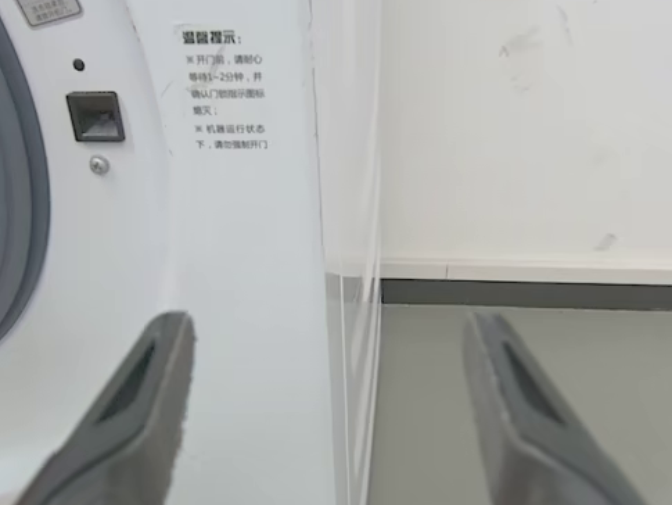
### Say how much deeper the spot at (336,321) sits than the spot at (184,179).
6.5cm.

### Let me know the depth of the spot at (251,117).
27.4cm.

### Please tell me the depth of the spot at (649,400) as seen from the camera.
82.8cm.

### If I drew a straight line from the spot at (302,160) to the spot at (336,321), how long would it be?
10.4cm.

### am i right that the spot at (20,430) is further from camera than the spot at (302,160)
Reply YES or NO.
YES.

